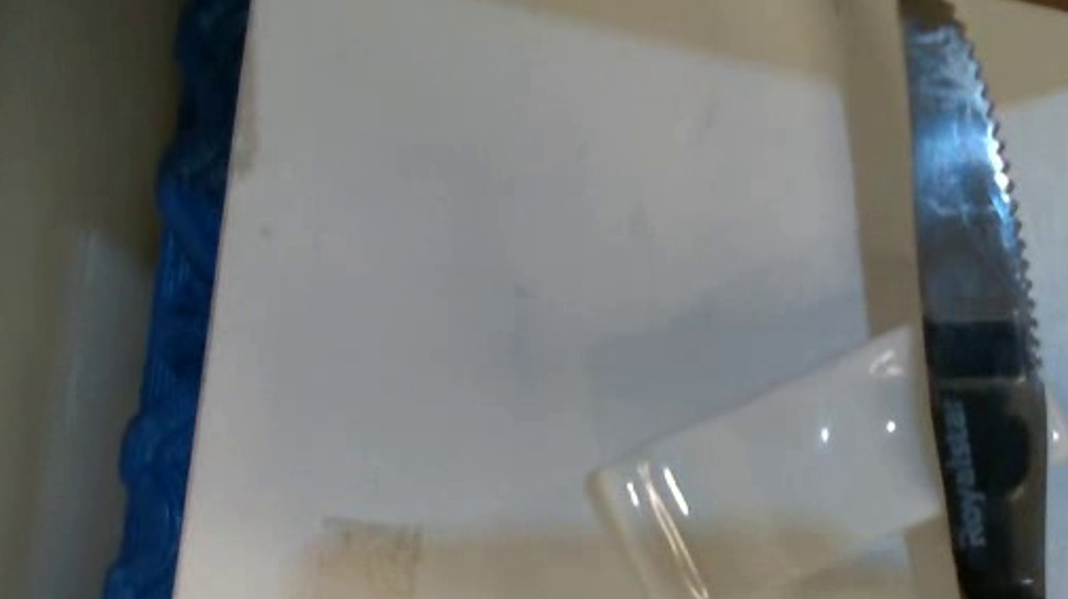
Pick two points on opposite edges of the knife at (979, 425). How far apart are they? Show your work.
Physical span ≈ 1.8 cm
Edge pixels: (934, 430), (1045, 418)
Apparent span = √((1045 - 934)² + (430 - 418)²) = 112 px
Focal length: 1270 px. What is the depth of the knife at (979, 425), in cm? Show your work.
Distance = focal length · physical span / apparent span = 1270 · 1.8 / 112 = 20.4 cm
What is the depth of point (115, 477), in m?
0.546
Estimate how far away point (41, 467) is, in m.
0.533
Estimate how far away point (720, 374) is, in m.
0.228
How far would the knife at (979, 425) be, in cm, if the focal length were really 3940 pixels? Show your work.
Distance = focal length · physical span / apparent span = 3940 · 1.8 / 112 = 63.3 cm
